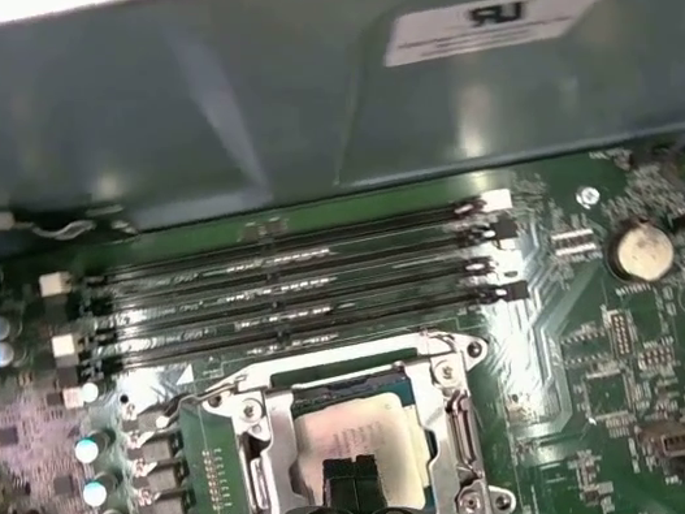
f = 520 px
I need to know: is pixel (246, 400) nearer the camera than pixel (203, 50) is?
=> nope
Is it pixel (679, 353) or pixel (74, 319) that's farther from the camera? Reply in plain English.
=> Of pixel (679, 353) and pixel (74, 319), the more distant from the viewpoint is pixel (679, 353).
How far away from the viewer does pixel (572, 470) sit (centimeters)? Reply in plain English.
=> The range from the camera to pixel (572, 470) is 18.6 cm.
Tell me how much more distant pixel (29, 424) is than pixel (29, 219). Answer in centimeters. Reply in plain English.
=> The depth offset of pixel (29, 424) relative to pixel (29, 219) is 2.7 cm.
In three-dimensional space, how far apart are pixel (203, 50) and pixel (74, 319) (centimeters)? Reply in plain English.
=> The 3D distance between pixel (203, 50) and pixel (74, 319) comes to 12.5 cm.
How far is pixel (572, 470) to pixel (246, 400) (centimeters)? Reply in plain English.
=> From pixel (572, 470) to pixel (246, 400) it is 12.0 cm.
